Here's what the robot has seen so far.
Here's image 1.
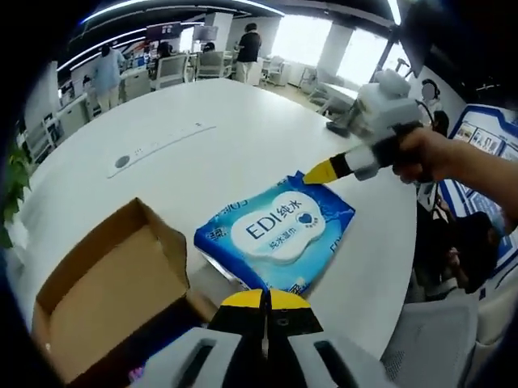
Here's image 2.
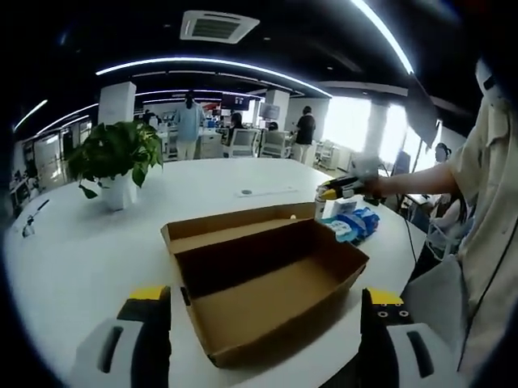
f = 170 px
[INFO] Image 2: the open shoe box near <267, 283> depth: 30cm.
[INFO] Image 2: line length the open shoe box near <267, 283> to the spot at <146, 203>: 48cm.
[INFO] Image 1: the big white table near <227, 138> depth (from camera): 36cm.
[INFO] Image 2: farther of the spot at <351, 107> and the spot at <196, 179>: The spot at <351, 107>.
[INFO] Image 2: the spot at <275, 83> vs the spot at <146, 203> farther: The spot at <275, 83>.
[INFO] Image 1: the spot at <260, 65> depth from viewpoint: 258cm.
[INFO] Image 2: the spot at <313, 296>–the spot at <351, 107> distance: 533cm.
